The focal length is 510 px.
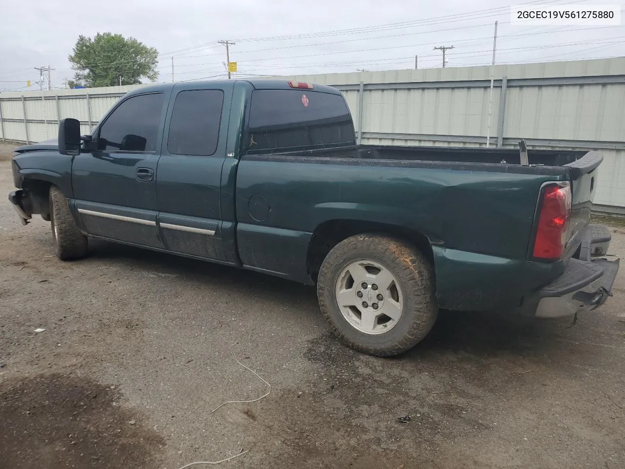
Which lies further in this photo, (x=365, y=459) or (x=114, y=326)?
(x=114, y=326)

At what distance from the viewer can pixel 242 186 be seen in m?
3.93

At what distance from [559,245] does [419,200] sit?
2.71ft

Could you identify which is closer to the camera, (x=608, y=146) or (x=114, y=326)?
(x=114, y=326)

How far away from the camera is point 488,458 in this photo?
96.7 inches

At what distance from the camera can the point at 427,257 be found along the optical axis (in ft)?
11.1

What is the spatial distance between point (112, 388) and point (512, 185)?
264 cm

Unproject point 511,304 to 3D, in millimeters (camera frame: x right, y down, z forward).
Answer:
(1193, 420, 3043)

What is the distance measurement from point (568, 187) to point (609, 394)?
129 cm

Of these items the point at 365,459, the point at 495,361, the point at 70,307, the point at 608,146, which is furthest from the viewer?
the point at 608,146

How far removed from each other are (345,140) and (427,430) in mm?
3187

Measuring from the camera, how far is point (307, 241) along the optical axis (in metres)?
3.69

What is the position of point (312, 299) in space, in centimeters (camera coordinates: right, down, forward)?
(0, 60, 466)

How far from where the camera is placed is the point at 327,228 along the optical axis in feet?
12.2

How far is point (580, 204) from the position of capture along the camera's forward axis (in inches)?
126

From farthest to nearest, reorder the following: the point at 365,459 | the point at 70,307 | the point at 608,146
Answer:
the point at 608,146
the point at 70,307
the point at 365,459

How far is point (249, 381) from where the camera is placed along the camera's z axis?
124 inches

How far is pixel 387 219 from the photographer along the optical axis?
328 centimetres

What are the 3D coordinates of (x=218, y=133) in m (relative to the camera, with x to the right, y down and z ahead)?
(-0.77, -0.83, 4.14)

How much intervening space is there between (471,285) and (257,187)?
1.72 m

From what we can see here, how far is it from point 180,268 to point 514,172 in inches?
148

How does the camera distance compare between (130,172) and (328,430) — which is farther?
(130,172)

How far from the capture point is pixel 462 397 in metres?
3.00
